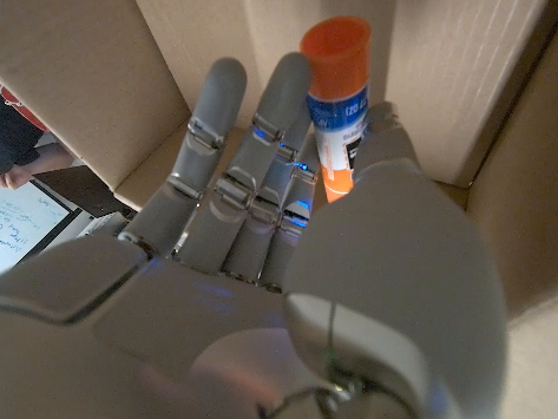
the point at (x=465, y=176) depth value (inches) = 7.7
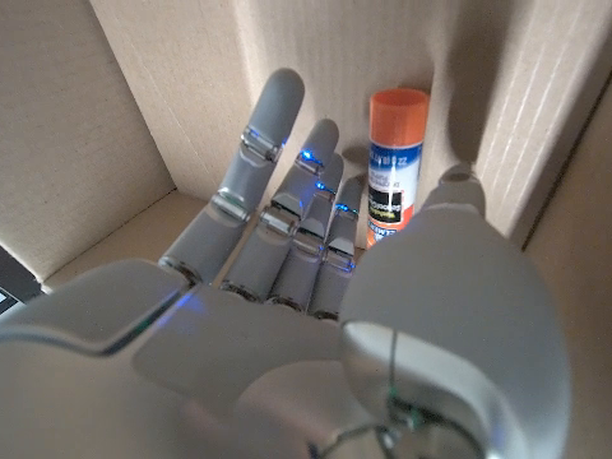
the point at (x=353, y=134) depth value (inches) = 6.1
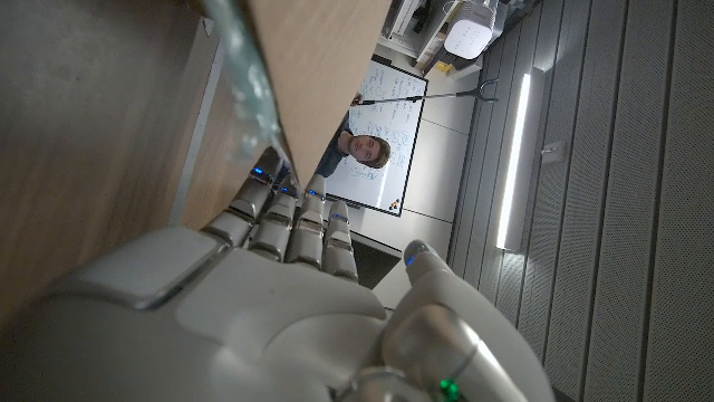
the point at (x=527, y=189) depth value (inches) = 67.0
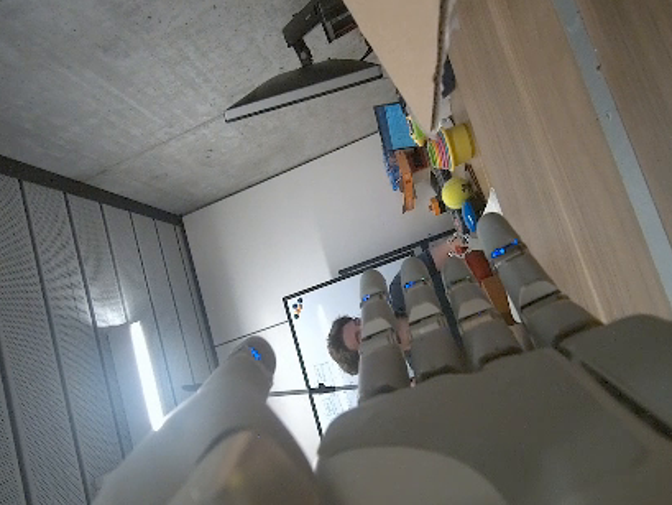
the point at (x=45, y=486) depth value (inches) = 48.5
